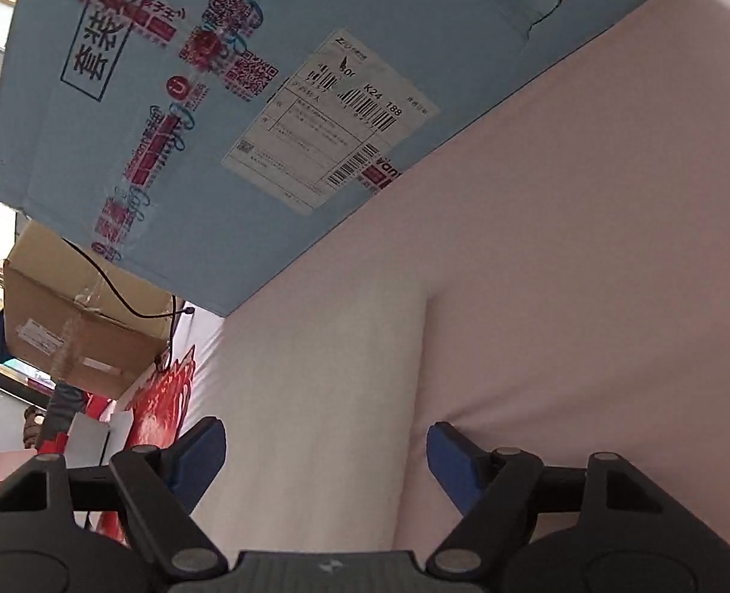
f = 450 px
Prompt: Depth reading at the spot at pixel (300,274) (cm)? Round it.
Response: 33 cm

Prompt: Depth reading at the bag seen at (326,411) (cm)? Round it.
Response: 23 cm

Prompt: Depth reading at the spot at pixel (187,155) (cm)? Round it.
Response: 28 cm

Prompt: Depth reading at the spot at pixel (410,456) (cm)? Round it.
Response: 17 cm

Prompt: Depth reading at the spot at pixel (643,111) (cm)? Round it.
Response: 14 cm

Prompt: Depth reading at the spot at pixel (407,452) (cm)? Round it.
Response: 17 cm

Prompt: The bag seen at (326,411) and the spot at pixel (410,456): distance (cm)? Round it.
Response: 7 cm

